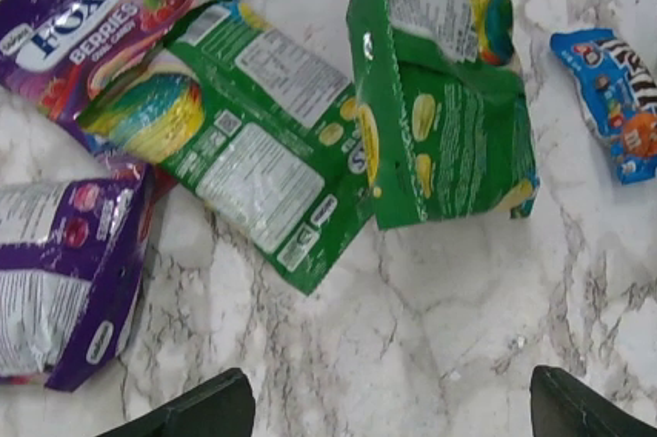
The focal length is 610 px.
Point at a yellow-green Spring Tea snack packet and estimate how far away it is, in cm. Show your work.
Pixel: (245, 114)
Endpoints: (149, 54), (368, 217)
Apparent size = √((368 - 149)² + (217 - 54)²) = 273 px
Physical size ≈ 15.9 cm
Depth = focal length · physical size / apparent size = 610 · 15.9 / 273 = 35.5 cm
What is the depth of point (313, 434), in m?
0.347
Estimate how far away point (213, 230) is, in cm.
37.8
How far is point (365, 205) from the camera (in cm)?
38.7
